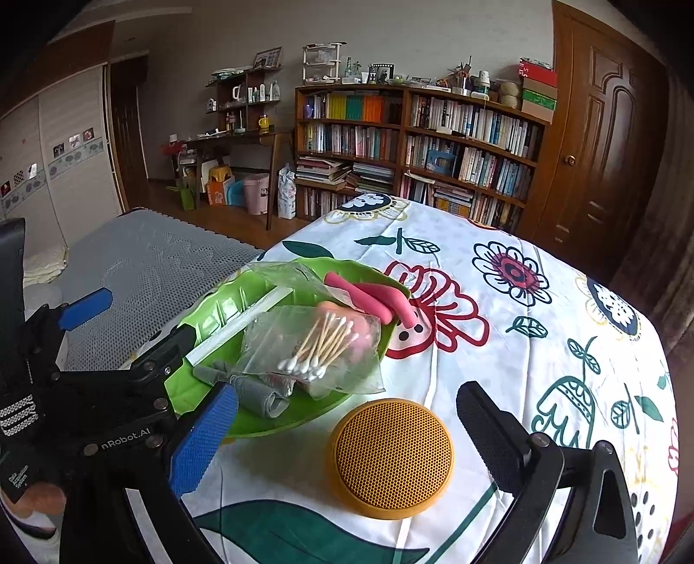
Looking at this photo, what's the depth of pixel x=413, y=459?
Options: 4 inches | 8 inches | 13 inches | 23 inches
4 inches
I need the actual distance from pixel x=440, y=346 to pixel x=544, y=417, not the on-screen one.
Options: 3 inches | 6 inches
6 inches
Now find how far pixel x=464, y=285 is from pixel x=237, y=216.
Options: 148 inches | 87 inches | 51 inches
87 inches
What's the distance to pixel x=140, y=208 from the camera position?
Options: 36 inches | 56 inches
56 inches
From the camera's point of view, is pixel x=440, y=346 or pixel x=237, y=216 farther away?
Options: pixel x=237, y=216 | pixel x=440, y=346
pixel x=237, y=216
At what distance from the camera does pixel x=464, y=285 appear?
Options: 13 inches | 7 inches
13 inches
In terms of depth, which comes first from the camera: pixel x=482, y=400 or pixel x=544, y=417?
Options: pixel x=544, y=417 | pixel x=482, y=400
pixel x=482, y=400
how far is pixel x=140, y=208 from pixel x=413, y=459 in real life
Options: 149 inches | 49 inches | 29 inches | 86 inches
86 inches
